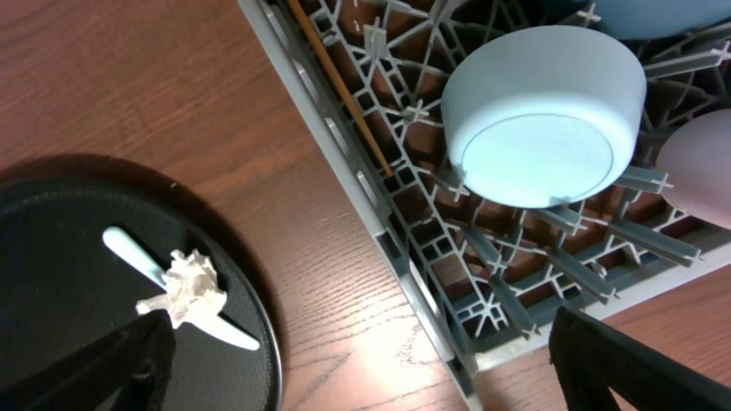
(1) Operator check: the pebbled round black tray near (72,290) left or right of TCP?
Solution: left
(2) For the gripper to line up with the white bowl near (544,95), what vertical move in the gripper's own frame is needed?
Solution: up: 1.7 inches
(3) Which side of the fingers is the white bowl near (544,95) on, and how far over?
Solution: right: 3.5 inches
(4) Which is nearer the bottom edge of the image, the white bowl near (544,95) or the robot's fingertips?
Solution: the robot's fingertips
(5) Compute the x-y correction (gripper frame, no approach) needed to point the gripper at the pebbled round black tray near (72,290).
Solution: left: 11.0 inches, down: 5.9 inches
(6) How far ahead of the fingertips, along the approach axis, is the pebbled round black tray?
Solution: 8.3 inches
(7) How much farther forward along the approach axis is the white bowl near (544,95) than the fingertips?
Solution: 4.7 inches
